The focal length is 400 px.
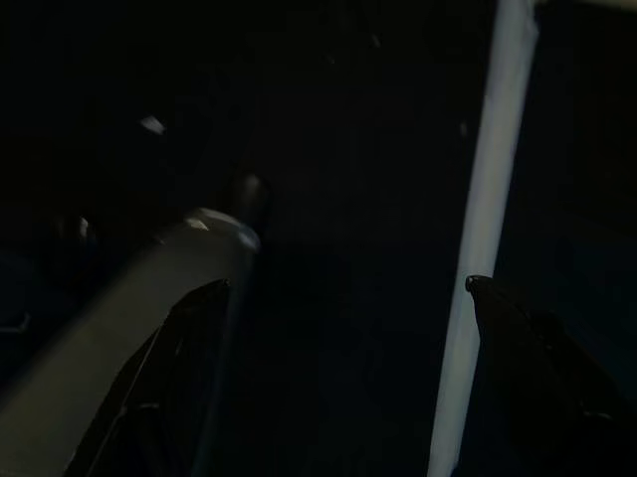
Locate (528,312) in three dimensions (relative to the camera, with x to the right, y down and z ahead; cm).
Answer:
(4.5, 1.7, 8.6)

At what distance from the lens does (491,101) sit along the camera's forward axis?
0.590 meters

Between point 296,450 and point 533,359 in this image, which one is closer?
point 533,359

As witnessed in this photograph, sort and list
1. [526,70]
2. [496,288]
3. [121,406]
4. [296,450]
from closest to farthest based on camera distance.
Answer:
[121,406]
[496,288]
[526,70]
[296,450]

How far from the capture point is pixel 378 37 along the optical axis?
1.960 feet

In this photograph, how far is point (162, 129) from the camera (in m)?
0.612

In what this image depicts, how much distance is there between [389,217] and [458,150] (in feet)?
0.475

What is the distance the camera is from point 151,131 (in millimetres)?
609

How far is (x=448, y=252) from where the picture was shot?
0.642 metres

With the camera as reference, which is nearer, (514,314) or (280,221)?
(514,314)

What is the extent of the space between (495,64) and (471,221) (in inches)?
9.13

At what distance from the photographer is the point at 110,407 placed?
2.74 inches

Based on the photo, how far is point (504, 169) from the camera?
595 millimetres

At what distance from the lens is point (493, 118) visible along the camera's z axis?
59.0cm

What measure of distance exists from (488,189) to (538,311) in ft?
1.839

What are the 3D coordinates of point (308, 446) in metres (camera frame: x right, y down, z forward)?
(-0.021, 0.427, 0.804)

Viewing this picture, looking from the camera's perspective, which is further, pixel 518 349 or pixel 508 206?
pixel 508 206

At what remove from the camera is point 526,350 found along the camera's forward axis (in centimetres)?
8.2

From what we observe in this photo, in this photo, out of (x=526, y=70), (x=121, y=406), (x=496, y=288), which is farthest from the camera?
(x=526, y=70)

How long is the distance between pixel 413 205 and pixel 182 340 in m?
0.582

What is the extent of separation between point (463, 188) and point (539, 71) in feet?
0.662

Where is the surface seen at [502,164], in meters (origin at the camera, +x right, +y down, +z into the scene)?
(0.271, -0.102, 0.593)
